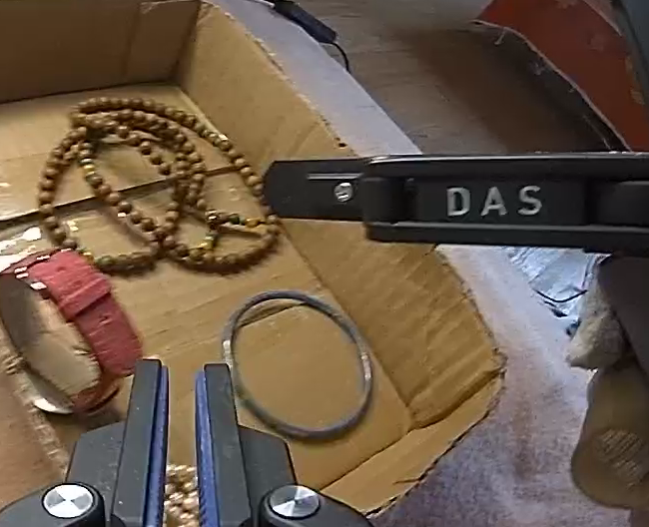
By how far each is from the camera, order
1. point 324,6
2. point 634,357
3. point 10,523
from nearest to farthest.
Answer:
point 10,523 < point 634,357 < point 324,6

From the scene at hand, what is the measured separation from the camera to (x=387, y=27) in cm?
134.2

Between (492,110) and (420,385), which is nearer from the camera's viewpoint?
(420,385)

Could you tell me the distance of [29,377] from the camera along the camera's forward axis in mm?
199

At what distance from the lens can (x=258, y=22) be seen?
454mm

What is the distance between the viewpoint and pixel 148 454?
0.087 m

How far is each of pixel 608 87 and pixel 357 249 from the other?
4.497 feet

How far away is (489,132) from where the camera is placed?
1.248 meters

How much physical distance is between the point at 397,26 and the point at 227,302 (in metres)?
1.266

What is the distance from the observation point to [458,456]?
288 millimetres

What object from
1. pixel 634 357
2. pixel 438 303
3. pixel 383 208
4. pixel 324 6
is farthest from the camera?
pixel 324 6

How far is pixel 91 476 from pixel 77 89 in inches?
10.60

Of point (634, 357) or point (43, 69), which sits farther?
point (43, 69)

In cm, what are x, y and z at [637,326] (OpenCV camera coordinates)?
(8.6, 1.8, 15.1)

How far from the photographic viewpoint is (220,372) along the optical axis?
123 millimetres

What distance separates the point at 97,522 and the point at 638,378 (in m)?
0.144

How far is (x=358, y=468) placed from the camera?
0.806 ft

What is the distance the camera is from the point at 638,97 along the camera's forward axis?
134.2 cm

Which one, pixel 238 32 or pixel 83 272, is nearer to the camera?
pixel 83 272

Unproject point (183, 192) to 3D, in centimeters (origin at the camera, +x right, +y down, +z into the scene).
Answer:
(-6.6, -3.4, 28.4)

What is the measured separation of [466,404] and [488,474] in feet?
0.226

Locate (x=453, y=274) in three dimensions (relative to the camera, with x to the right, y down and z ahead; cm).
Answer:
(5.5, 0.5, 25.9)

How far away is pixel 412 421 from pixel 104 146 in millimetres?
198
